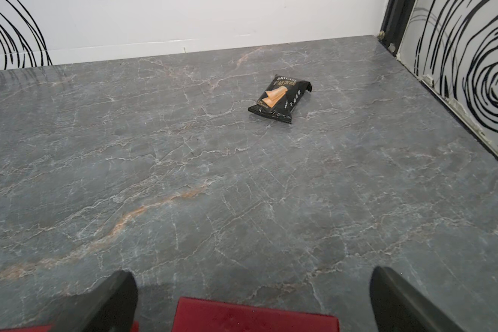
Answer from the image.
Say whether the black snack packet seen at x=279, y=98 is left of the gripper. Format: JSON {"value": false}
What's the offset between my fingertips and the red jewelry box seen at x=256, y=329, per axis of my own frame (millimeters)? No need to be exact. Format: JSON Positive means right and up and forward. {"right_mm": 1, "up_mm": -48, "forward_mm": 9}
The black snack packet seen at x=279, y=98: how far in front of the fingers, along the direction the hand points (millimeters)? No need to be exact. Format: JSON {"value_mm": 213}
